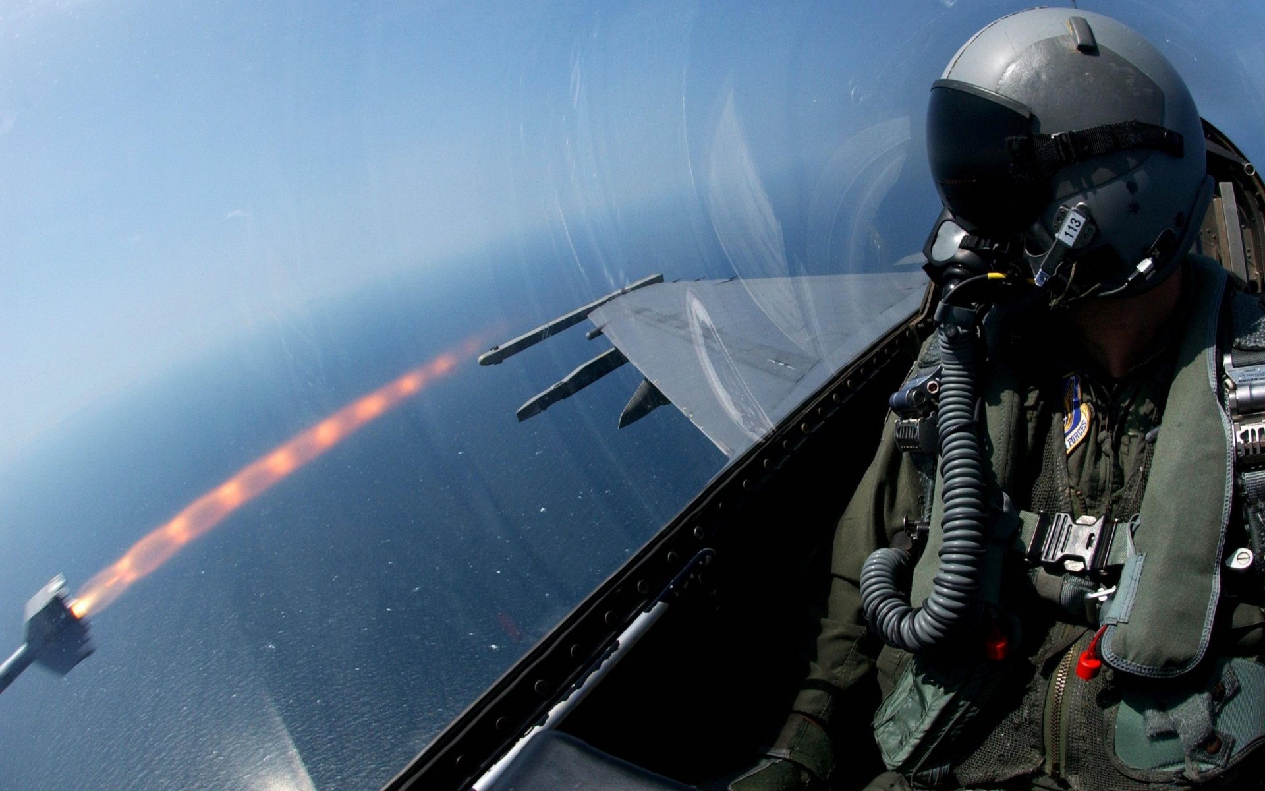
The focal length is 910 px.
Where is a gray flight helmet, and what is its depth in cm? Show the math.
Position in the image: (1072, 149)
Edges: (968, 41), (1175, 266)
Size in pixels = √((1175 - 968)² + (266 - 41)²) = 306 px
True size ≈ 27.4 cm
Depth = focal length · true size / size in pixels = 910 · 27.4 / 306 = 81.5 cm
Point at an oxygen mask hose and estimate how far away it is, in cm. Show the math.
Position in the image: (956, 509)
Edges: (916, 650), (989, 279)
Size in pixels = √((989 - 916)² + (650 - 279)²) = 378 px
True size ≈ 37.4 cm
Depth = focal length · true size / size in pixels = 910 · 37.4 / 378 = 90.0 cm
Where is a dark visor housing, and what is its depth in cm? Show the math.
Position in the image: (980, 158)
Edges: (950, 80), (1011, 236)
Size in pixels = √((1011 - 950)² + (236 - 80)²) = 168 px
True size ≈ 15.5 cm
Depth = focal length · true size / size in pixels = 910 · 15.5 / 168 = 84.0 cm
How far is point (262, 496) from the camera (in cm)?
71.2
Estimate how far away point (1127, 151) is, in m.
0.792
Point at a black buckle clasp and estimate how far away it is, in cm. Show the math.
Position in the image: (1072, 542)
Edges: (1028, 542), (1111, 542)
Size in pixels = 1111 - 1028 = 83 px
True size ≈ 7.8 cm
Depth = focal length · true size / size in pixels = 910 · 7.8 / 83 = 85.5 cm
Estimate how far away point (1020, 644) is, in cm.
87.7
